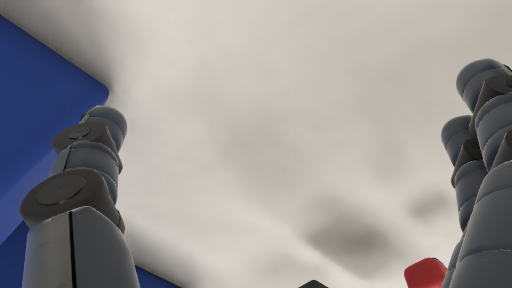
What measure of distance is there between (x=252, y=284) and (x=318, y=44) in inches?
15.07

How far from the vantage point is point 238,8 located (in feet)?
0.858

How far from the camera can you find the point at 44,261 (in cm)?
6.3

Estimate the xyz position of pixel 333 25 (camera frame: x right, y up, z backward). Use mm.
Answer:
(66, 102, -264)

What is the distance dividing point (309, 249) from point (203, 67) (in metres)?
0.289

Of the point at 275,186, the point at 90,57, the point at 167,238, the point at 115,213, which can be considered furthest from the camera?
the point at 167,238

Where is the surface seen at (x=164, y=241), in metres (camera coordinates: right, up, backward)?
(-0.131, -0.140, -0.443)

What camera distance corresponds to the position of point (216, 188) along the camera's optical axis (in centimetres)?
37.9

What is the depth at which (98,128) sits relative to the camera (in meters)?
0.112

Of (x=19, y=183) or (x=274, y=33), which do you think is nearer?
(x=19, y=183)

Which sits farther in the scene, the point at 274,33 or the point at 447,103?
the point at 447,103

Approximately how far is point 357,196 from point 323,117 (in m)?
0.119

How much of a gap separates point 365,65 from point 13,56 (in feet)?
0.982

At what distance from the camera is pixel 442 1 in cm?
24.9

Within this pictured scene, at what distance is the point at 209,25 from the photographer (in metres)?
0.271

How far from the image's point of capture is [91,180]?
84 mm

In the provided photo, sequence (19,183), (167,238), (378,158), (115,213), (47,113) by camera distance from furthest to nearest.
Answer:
(167,238), (378,158), (47,113), (19,183), (115,213)

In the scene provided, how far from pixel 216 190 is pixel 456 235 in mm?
313

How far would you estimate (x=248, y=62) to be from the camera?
11.31 inches

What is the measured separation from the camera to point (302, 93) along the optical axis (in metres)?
0.301

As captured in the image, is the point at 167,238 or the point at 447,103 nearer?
the point at 447,103

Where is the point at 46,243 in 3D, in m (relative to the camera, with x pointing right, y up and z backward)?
(-0.045, -0.022, -0.067)

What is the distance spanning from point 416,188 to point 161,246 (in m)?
0.351
